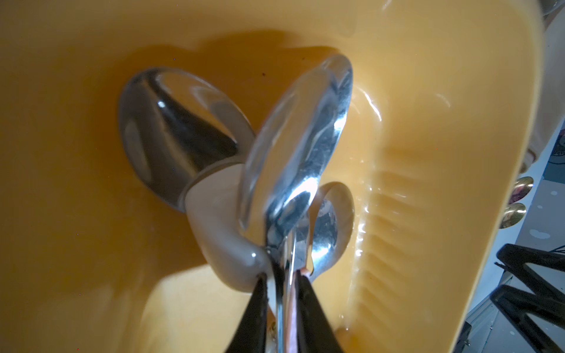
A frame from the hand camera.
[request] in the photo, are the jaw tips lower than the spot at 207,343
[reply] No.
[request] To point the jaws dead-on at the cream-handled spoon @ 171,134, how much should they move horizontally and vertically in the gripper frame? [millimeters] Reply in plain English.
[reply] 41 mm left and 67 mm up to line up with the cream-handled spoon @ 171,134.
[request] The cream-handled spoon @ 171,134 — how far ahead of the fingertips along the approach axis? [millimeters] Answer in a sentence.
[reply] It's 9 mm.
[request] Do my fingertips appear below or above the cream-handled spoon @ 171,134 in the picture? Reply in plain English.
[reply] The fingertips appear below the cream-handled spoon @ 171,134 in the picture.
